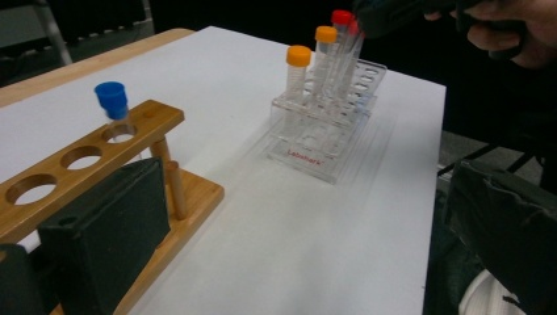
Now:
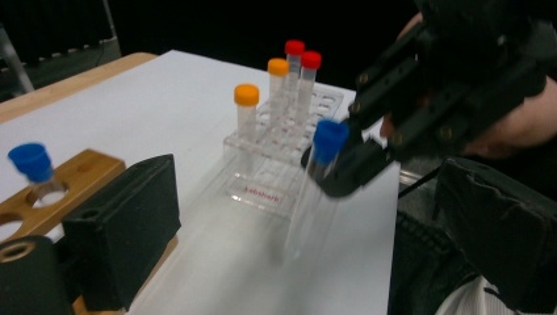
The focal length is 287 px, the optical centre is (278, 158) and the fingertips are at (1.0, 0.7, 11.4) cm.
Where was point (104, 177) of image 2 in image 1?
[165, 125]
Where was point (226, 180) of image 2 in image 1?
[270, 143]
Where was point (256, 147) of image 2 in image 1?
[304, 109]
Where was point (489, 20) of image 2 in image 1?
out of view
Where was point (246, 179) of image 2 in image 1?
[289, 142]
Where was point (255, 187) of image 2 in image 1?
[298, 150]
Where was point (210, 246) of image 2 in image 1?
[253, 203]
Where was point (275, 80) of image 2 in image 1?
[322, 47]
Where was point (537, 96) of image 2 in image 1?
out of view
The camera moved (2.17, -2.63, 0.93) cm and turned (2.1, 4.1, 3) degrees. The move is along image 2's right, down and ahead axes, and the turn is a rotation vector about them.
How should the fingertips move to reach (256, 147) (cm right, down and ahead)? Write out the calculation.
Match in image 1: (304, 109)
Lens distortion: small
Without the rotation = (304, 109) rotated by (-2.1, -4.1, -3) degrees = (281, 119)
Disparity in y = 119 − 147 = -28 px
Pixels from centre = 119 − 158 = -39 px
Depth = (focal length × move down − pixels from centre × move ahead) ÷ disparity = (287 × (-2.63) − (-39) × 0.93) ÷ (-28) = (-754.81 − (-36.27)) ÷ (-28) = -718.54 ÷ (-28) = 25.7 cm
Right of the camera = (x − centre x) × depth ÷ focal length = (256 − 278) × 25.7 ÷ 287 = -2.0 cm
Down from the camera = (y − centre y) × depth ÷ focal length = (147 − 158) × 25.7 ÷ 287 = -1.0 cm
Offset = (right, down, depth) − fingertips = (-2.0, -1.0, 25.7) − (1.0, 0.7, 11.4) = (-3.0, -1.7, 14.3) cm
Between the fingers? no
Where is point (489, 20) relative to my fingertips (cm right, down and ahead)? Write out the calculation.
Match in image 1: out of view, so can't triangulate
Depth ≈ 12.9 cm
Right of the camera ≈ 9.6 cm
Down from the camera ≈ -6.3 cm
Offset = (right, down, depth) − fingertips = (9.6, -6.3, 12.9) − (1.0, 0.7, 11.4) = (8.6, -7.0, 1.5) cm
Between the fingers? no
